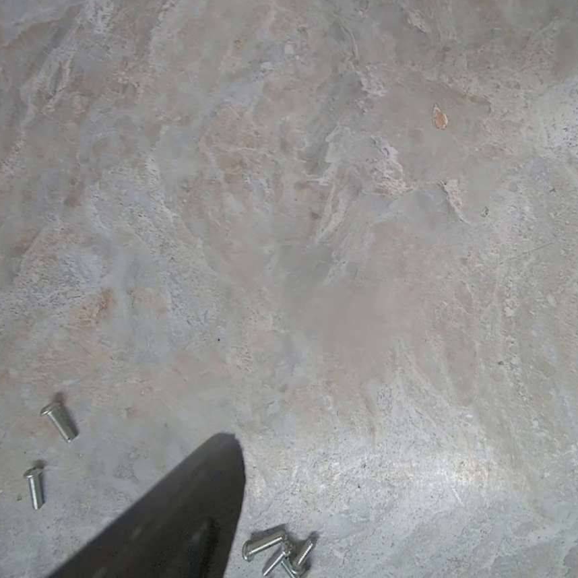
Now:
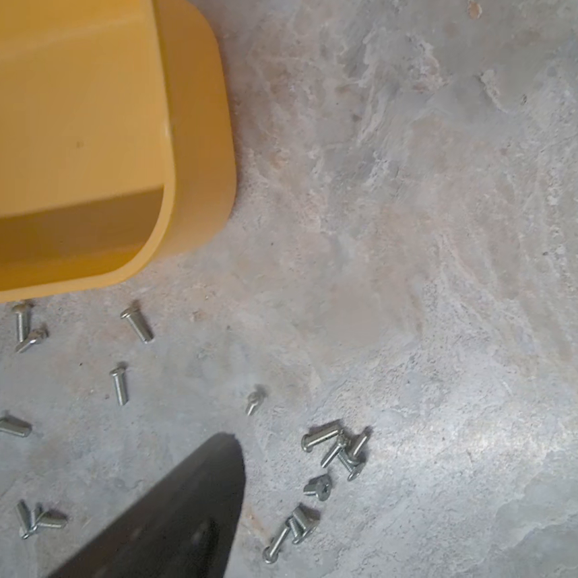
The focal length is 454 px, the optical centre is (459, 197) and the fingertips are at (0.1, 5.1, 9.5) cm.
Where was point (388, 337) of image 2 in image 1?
[339, 440]
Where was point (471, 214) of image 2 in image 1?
[429, 320]
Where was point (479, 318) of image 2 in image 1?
[434, 424]
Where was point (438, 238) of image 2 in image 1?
[395, 342]
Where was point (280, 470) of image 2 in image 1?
out of view
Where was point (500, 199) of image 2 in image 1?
[458, 307]
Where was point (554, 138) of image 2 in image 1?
[513, 251]
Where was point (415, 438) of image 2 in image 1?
[363, 544]
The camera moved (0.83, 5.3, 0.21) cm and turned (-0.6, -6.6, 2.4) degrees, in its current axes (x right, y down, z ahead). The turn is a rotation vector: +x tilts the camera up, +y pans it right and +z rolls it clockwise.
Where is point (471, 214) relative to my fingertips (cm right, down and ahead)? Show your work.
Match in image 1: (429, 320)
Lens distortion: small, but non-square pixels can throw off triangulation
Depth by eye ≈ 25.4 cm
Right of the camera = (x - centre x) · depth / focal length = (471 - 459) · 25.4 / 454 = 0.7 cm
Down from the camera = (y - centre y) · depth / focal length = (214 - 197) · 25.4 / 454 = 1.0 cm
From the fingertips = (right, down, depth) - fingertips = (0.7, 1.0, 25.4) - (0.1, 5.1, 9.5) = (0.6, -4.1, 15.9) cm
If I closed now, would that point be between the fingertips? no
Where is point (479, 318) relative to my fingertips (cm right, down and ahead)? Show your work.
Match in image 1: (434, 424)
Lens distortion: small, but non-square pixels can throw off triangulation
Depth by eye ≈ 25.4 cm
Right of the camera ≈ 1.2 cm
Down from the camera ≈ 6.3 cm
From the fingertips = (right, down, depth) - fingertips = (1.2, 6.3, 25.4) - (0.1, 5.1, 9.5) = (1.1, 1.2, 15.9) cm
If I closed now, would that point be between the fingertips? no
